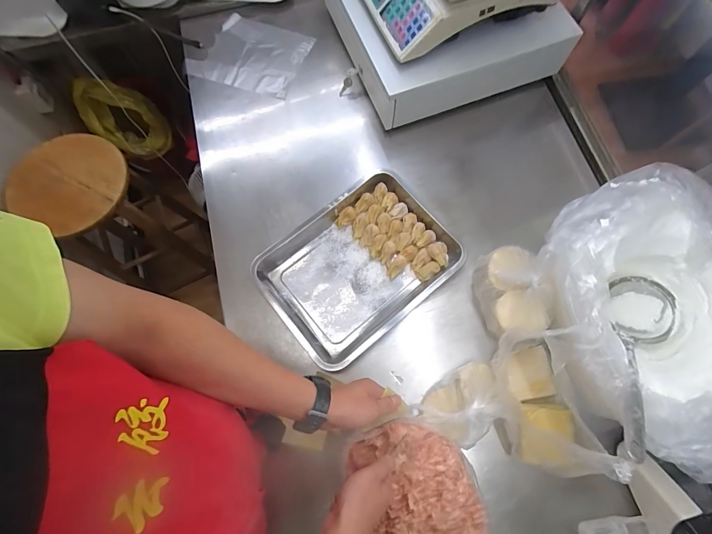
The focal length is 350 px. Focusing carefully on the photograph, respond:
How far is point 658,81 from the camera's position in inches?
60.52

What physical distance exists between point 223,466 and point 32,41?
3.515 ft

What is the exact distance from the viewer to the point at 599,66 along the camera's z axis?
1681 millimetres

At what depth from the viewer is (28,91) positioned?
101.0cm

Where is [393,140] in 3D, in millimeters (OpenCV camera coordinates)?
(83, -276, 764)

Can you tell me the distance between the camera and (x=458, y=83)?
0.690m

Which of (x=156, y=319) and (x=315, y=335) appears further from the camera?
(x=315, y=335)

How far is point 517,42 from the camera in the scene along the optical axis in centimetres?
66.6

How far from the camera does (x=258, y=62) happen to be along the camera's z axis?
814 millimetres

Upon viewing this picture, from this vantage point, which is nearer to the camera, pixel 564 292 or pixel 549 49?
pixel 564 292

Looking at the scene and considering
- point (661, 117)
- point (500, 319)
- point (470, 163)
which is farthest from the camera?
point (661, 117)

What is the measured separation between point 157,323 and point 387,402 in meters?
0.319

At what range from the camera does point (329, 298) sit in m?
0.668

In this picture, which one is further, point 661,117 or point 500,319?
point 661,117

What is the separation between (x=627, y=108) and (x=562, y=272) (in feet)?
5.459

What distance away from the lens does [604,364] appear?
0.453 m

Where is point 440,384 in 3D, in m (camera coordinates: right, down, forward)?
(0.147, 0.204, 0.609)

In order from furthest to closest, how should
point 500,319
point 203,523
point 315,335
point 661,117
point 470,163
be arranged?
point 661,117, point 470,163, point 315,335, point 500,319, point 203,523

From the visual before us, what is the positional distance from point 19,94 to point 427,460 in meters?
1.412

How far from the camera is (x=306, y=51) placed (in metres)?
0.812

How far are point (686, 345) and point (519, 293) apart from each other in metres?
0.229

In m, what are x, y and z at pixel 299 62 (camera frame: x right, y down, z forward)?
(-0.132, -0.482, 0.824)

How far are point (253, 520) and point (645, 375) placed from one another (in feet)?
1.720
